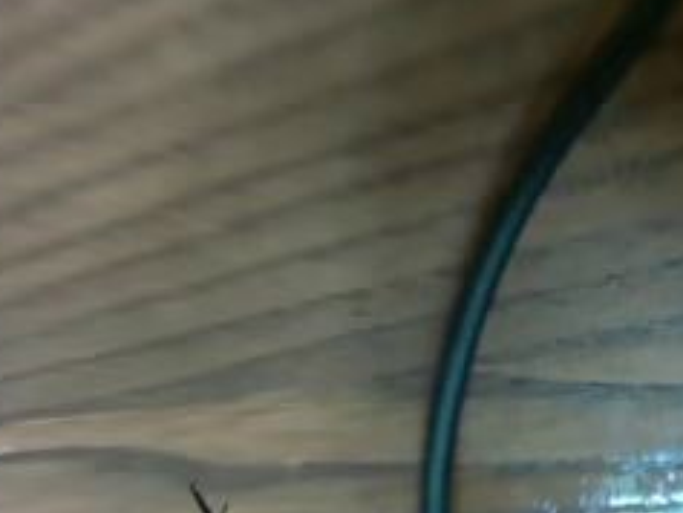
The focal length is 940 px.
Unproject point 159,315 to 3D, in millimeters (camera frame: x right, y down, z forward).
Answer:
(-26, 9, 151)

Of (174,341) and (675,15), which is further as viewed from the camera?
(174,341)

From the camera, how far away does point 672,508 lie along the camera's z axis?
5.01 inches

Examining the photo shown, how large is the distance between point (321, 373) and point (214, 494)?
0.03 m

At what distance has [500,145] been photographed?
0.12 meters

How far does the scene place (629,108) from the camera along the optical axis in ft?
0.37

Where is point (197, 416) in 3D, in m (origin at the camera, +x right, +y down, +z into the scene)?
(-0.021, 0.025, 0.154)

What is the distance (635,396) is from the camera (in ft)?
0.41

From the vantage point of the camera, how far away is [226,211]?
0.461ft

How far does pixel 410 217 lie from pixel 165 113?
0.124 feet

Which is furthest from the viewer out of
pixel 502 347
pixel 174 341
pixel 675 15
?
pixel 174 341

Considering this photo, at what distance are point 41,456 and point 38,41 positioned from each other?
0.07 meters

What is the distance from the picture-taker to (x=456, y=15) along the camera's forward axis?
0.388 feet

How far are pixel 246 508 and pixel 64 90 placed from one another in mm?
69

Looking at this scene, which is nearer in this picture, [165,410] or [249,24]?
[249,24]

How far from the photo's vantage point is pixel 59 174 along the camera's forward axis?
0.490 ft

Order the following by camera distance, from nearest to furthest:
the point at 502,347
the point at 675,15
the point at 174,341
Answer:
the point at 675,15 → the point at 502,347 → the point at 174,341

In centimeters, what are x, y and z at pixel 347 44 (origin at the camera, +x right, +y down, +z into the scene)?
(0.1, -2.8, 12.5)

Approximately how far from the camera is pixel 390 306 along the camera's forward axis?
0.14 metres

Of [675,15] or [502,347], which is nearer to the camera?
[675,15]

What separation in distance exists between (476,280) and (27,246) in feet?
0.23

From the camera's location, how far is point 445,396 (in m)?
0.14

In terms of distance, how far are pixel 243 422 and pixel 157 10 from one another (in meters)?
0.06
